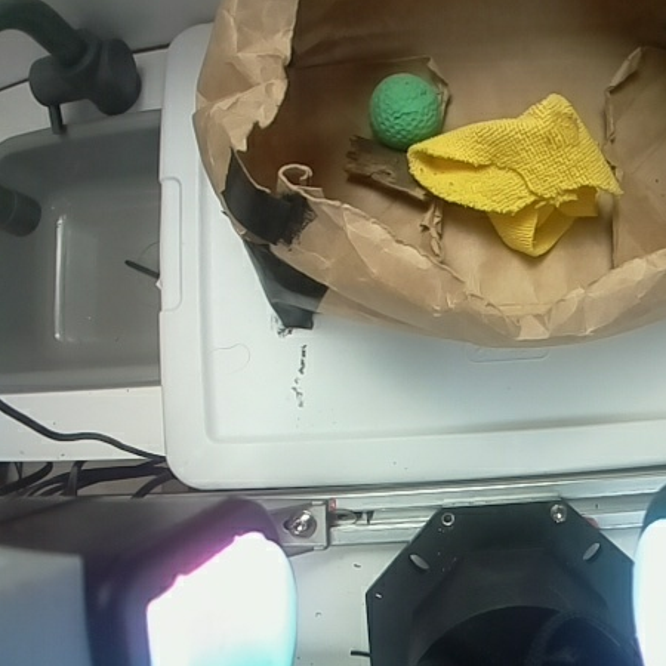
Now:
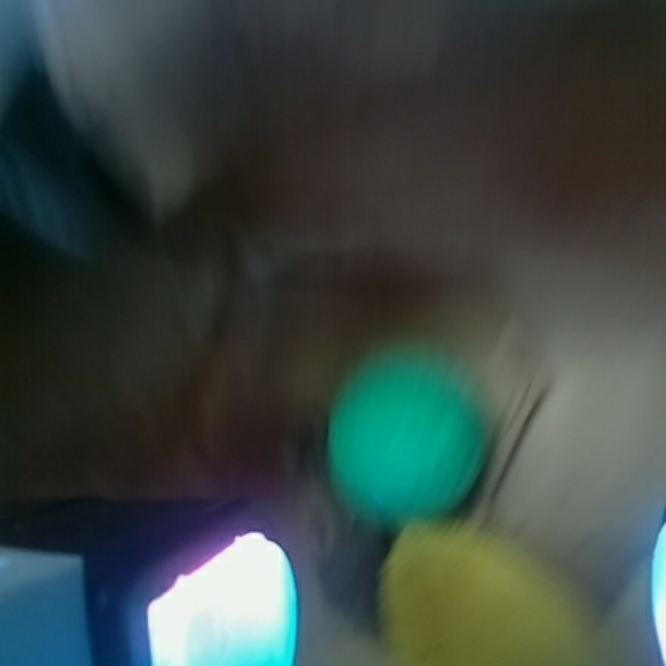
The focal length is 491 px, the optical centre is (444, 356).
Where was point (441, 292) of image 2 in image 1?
[397, 68]
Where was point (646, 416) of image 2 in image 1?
[497, 100]
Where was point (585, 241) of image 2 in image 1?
[456, 35]
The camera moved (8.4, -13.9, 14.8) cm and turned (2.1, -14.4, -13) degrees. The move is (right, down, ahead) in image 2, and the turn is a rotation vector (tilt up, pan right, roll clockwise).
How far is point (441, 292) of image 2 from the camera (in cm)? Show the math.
In image 1: (397, 68)
Lens distortion: too large to triangulate
Depth ≈ 14.0 cm
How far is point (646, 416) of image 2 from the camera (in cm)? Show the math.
In image 1: (497, 100)
Lens distortion: small
Without the rotation = (497, 100) rotated by (-2.1, 14.4, 13) degrees = (684, 138)
Shift in y = 138 − 416 = -278 px
Pixels from centre = 138 − 356 = -218 px
Depth = (focal length × move down − pixels from centre × move ahead) / shift = (491 × (-13.9) − (-218) × 14.8) / (-278) = (-6824.9 − (-3226.4)) / (-278) = -3598.5 / (-278) = 12.9 cm
